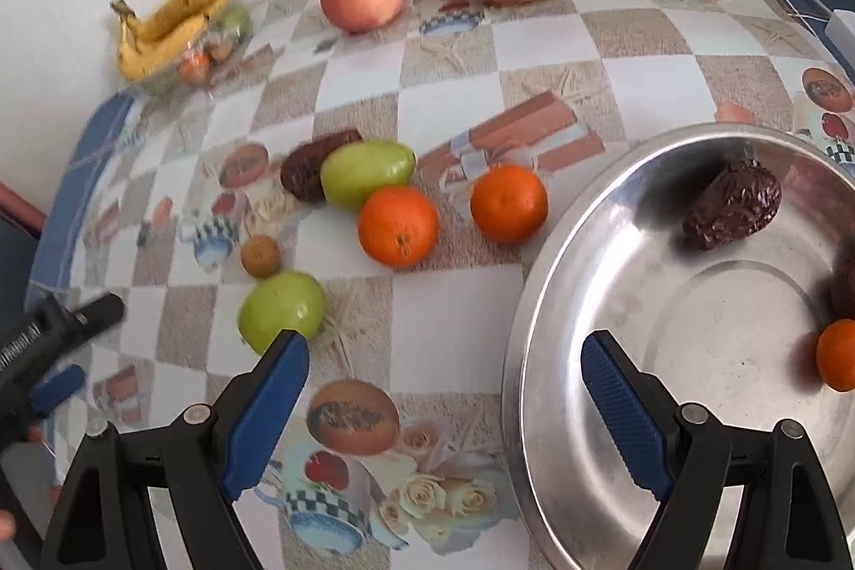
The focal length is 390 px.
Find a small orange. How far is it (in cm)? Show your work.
Location: (396, 225)
Opposite edges: (357, 227), (438, 227)
Size in pixels = 438 − 357 = 81 px
Actual size ≈ 3.8 cm
Depth = focal length × actual size ÷ size in pixels = 390 × 3.8 ÷ 81 = 18.3 cm
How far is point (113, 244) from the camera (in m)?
0.30
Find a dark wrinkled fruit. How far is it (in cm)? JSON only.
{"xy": [739, 203], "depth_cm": 13.7}
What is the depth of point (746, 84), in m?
0.18
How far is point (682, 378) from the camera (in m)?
0.14
